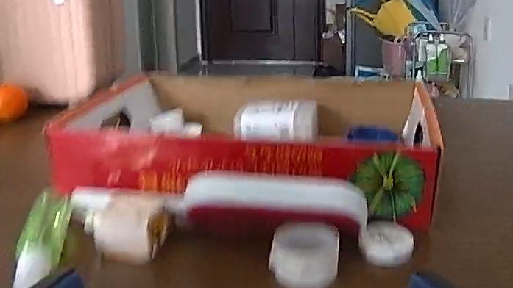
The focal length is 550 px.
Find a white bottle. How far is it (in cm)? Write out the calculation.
Pixel: (274, 118)
Edges: (234, 121), (317, 121)
Size in pixels = 317 - 234 = 83 px
Actual size ~ 8.5 cm
Distance from the camera = focal length * actual size / size in pixels = 550 * 8.5 / 83 = 56.3 cm
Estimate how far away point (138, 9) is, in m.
3.77
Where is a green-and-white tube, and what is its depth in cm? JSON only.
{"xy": [41, 234], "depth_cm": 35.8}
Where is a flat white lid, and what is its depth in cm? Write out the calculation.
Pixel: (386, 242)
Edges: (358, 244), (414, 244)
Size in pixels = 414 - 358 = 56 px
Actual size ~ 3.9 cm
Distance from the camera = focal length * actual size / size in pixels = 550 * 3.9 / 56 = 38.3 cm
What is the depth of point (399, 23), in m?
2.61
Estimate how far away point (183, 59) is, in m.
4.66
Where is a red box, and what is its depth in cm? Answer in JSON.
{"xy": [246, 164], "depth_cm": 40.8}
